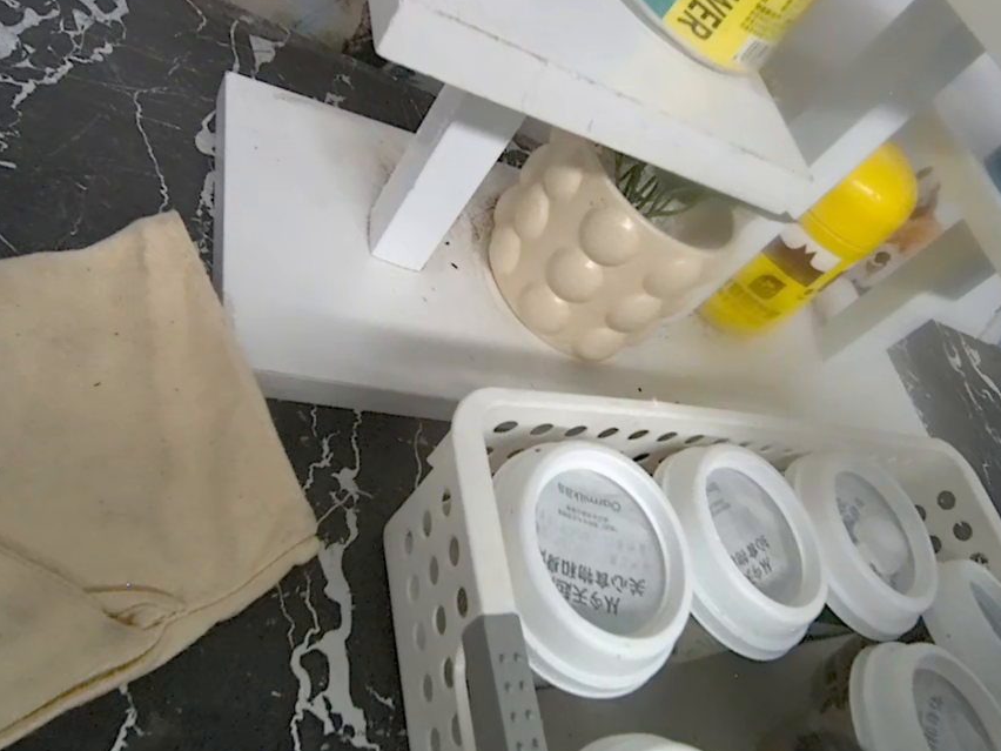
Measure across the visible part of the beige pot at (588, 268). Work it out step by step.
Physical size ≈ 9.6 cm
Edges: (494, 210), (689, 298)
Size in pixels = sqrt((689 - 494)^2 + (298 - 210)^2) = 214 px
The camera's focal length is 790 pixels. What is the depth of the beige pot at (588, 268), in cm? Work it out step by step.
Distance = focal length * physical size / size in pixels = 790 * 9.6 / 214 = 35.4 cm
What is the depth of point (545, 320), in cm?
35.7
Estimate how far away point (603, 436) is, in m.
0.278
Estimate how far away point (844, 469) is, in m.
0.303
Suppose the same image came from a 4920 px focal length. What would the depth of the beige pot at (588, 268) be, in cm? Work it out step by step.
Distance = focal length * physical size / size in pixels = 4920 * 9.6 / 214 = 220.7 cm
